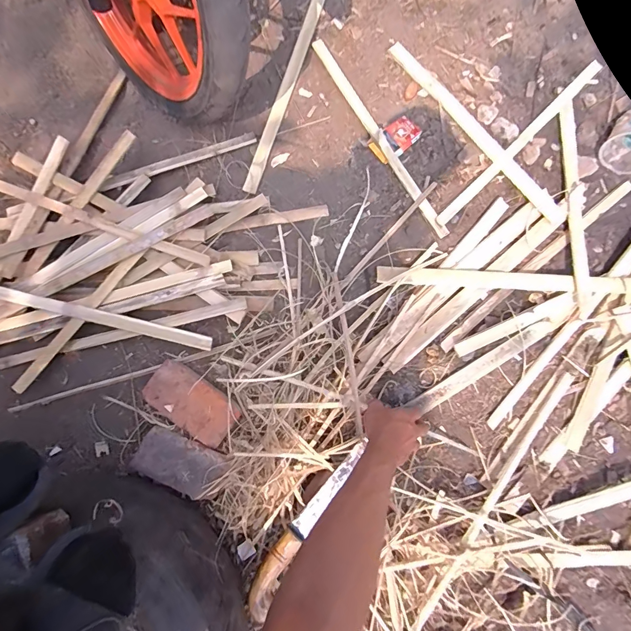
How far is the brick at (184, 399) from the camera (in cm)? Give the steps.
Opposite edges: (151, 376), (229, 431)
True size ≈ 17.6 cm
Size in pixels = √((229 − 151)² + (431 − 376)²) = 95 px
Focal length ≈ 370 px
Depth = focal length × true size ÷ size in pixels = 370 × 17.6 ÷ 95 = 68.5 cm
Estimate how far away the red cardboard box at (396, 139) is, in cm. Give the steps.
Opposite edges: (375, 156), (413, 123)
True size ≈ 10.7 cm
Size in pixels = √((413 − 375)² + (156 − 123)²) = 50 px
Depth = focal length × true size ÷ size in pixels = 370 × 10.7 ÷ 50 = 79.2 cm
